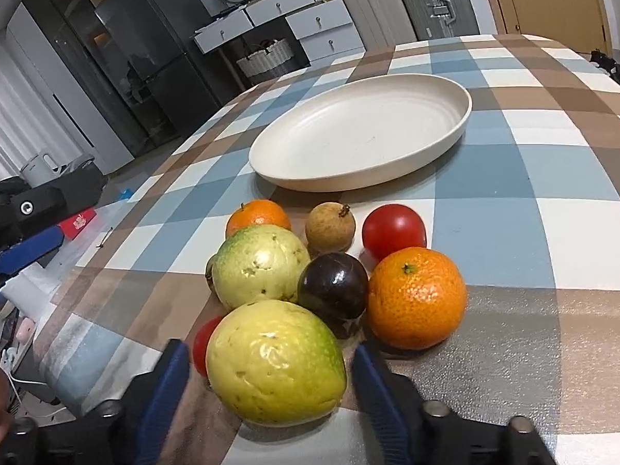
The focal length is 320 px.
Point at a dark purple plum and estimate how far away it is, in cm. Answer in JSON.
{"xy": [334, 280], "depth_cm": 11.6}
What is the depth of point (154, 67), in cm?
186.9
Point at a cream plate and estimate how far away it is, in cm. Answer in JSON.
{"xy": [362, 133], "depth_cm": 25.6}
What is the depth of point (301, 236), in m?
0.205
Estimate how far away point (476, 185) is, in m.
0.161
